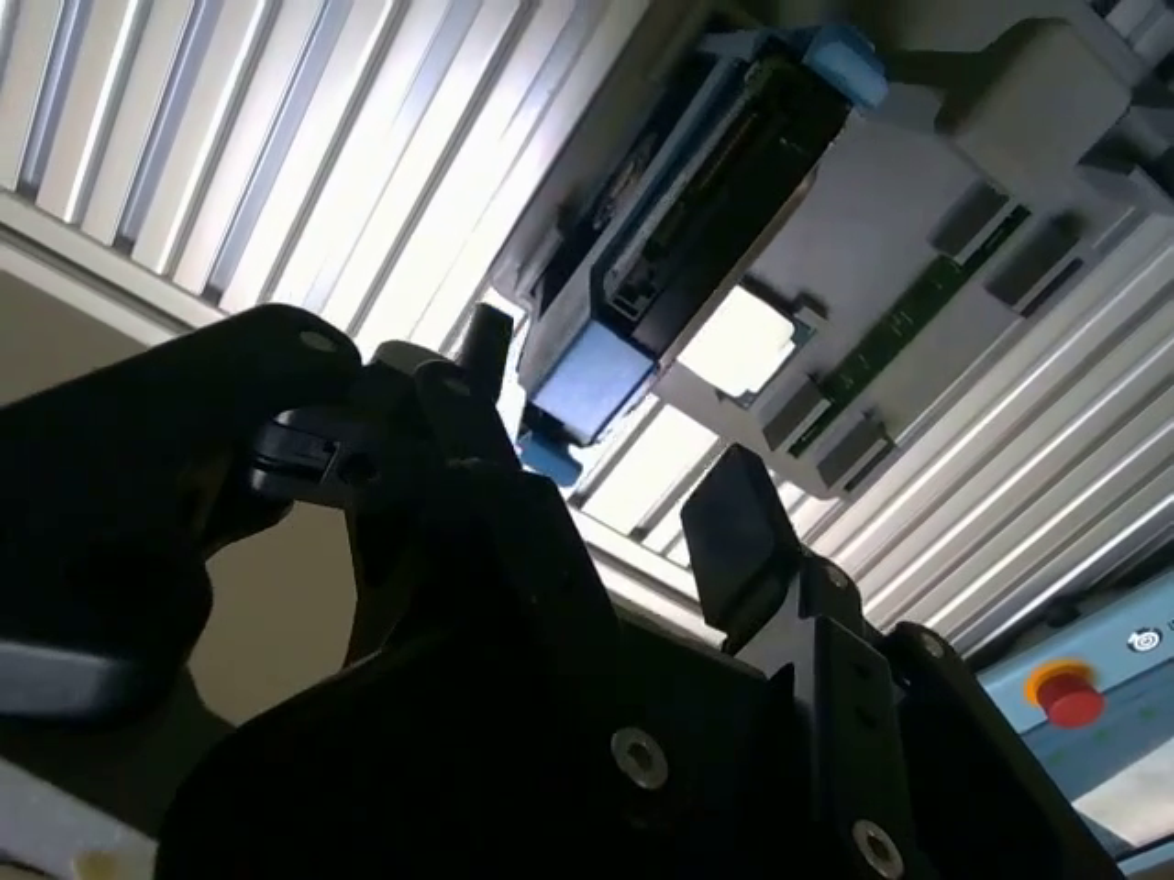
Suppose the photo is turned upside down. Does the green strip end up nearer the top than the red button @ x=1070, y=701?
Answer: no
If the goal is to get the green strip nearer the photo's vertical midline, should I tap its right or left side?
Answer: right
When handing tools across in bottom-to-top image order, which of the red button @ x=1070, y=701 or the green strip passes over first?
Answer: the red button
